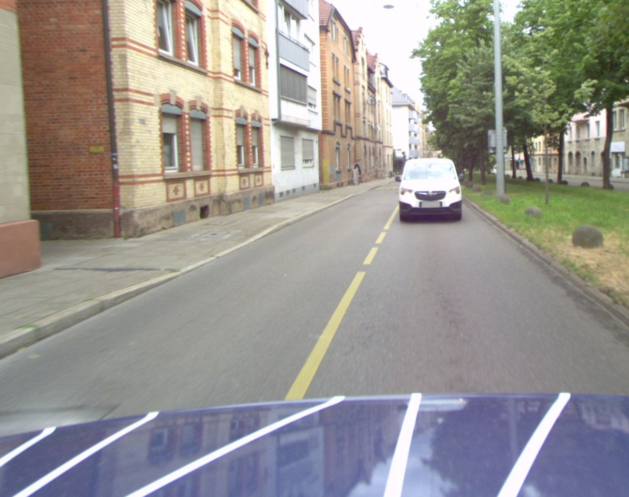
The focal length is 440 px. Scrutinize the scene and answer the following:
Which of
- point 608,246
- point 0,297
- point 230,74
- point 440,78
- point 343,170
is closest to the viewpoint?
point 608,246

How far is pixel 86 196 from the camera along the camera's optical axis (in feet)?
37.8

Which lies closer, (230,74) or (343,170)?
(230,74)

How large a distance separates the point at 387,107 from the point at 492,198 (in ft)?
159

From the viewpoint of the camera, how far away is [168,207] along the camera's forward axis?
41.3 feet

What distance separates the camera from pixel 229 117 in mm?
15179

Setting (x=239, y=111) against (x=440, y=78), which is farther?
(x=440, y=78)

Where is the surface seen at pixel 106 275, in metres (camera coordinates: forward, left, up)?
(8.56, 3.31, -0.35)

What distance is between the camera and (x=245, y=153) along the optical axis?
16.9 metres

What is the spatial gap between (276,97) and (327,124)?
11244 mm

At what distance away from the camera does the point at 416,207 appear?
37.6ft

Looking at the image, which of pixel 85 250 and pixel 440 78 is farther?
pixel 440 78

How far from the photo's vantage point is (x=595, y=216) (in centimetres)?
921

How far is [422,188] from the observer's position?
12.4 meters

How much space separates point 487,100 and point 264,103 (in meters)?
9.08

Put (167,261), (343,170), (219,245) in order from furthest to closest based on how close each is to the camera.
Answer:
(343,170) > (219,245) > (167,261)

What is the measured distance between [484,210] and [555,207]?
2.53 m

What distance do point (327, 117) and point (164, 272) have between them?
23.0 m

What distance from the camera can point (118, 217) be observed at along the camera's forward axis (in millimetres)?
11369

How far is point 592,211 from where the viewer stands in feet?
34.4

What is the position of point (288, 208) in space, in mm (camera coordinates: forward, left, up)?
(18342, 845, 1671)

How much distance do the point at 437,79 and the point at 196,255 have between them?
20.7 m

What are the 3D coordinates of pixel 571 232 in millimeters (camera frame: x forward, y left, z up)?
(7967, -5150, 251)
